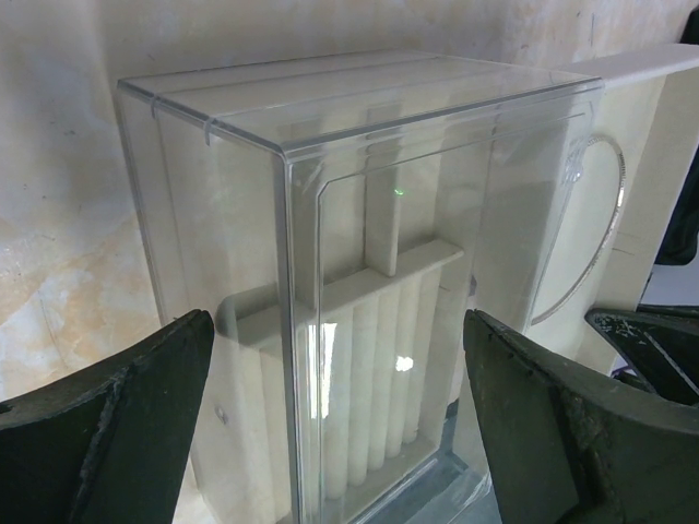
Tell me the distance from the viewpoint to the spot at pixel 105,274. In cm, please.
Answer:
18.4 centimeters.
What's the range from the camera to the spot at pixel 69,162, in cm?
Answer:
15.9 centimeters.
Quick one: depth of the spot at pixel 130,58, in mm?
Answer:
159 millimeters.
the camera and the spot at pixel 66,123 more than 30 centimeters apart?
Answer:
No.
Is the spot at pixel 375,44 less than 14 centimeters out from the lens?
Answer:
No.
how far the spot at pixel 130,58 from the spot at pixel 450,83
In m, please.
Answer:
0.115 meters.
